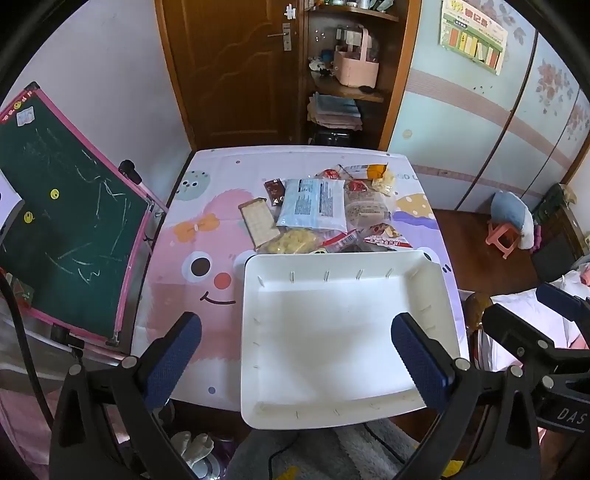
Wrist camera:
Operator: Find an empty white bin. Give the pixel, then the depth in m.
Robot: (437,292), 0.320 m
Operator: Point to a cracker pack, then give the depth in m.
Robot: (259,222), 0.462 m
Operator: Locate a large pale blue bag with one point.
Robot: (313,203)
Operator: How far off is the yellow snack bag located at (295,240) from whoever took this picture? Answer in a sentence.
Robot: The yellow snack bag located at (295,240) has a depth from the camera of 0.408 m.
